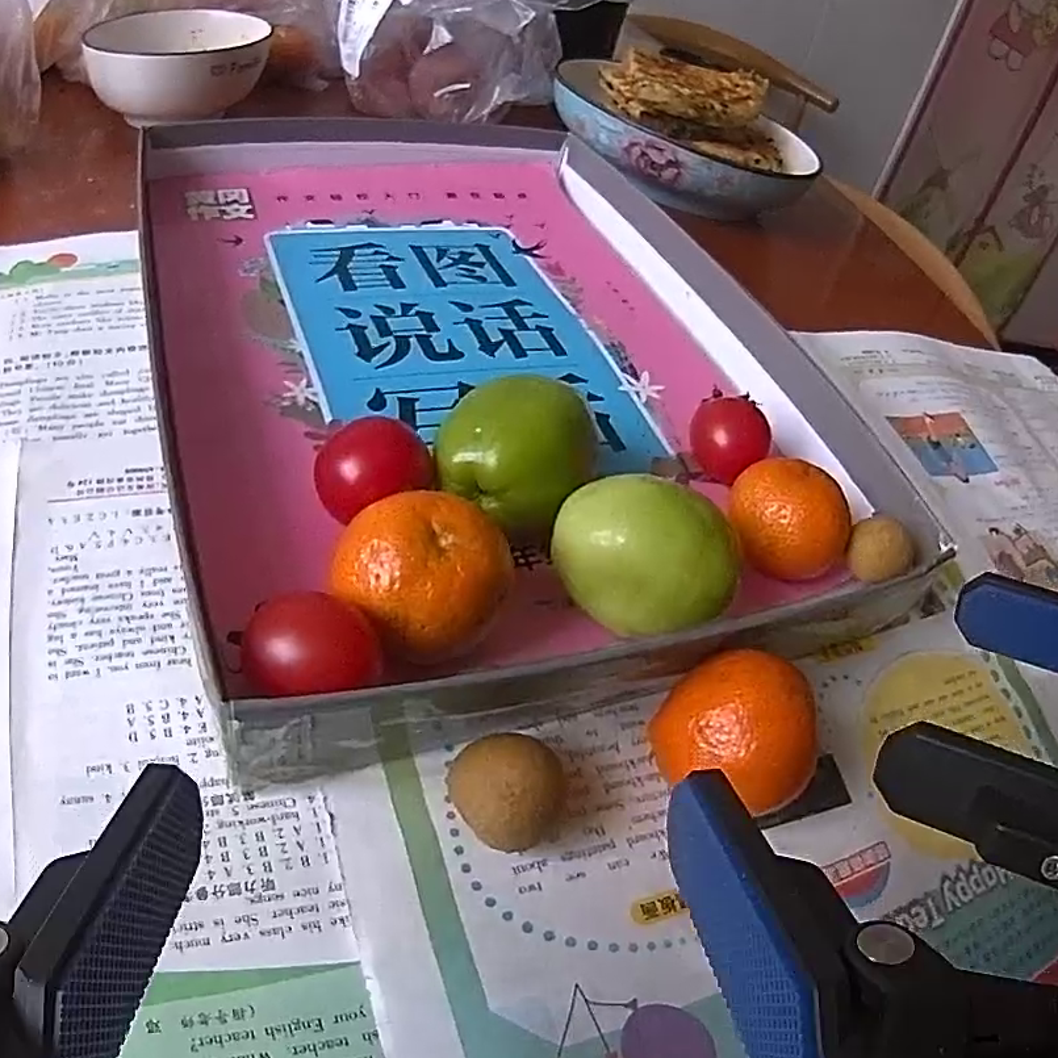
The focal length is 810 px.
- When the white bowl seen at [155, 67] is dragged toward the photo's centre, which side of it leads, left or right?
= right
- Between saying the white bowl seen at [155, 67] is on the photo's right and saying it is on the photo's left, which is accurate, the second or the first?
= the second
